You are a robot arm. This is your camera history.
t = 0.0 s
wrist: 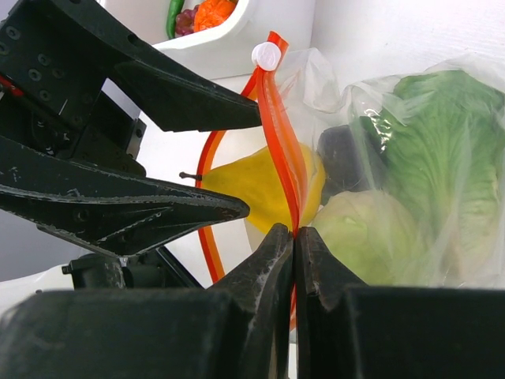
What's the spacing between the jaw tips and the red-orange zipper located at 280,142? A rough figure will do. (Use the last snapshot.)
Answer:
Looks like 38 millimetres.
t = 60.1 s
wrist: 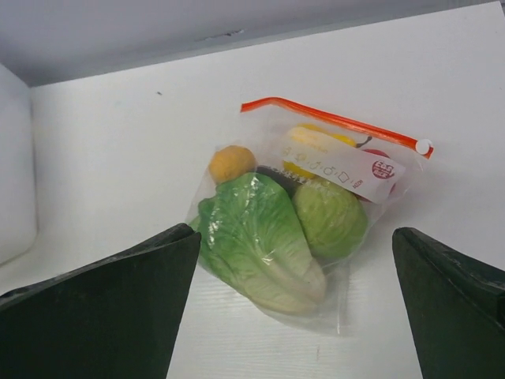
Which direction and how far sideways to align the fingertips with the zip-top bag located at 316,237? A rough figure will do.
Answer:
Probably 18 millimetres right.
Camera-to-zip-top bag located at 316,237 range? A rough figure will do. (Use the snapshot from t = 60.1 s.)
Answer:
It's about 352 millimetres away.
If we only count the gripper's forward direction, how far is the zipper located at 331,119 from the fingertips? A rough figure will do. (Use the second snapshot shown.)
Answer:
Roughly 244 millimetres ahead of the tips.
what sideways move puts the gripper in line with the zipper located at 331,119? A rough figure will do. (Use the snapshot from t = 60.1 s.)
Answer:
39 millimetres right, roughly.
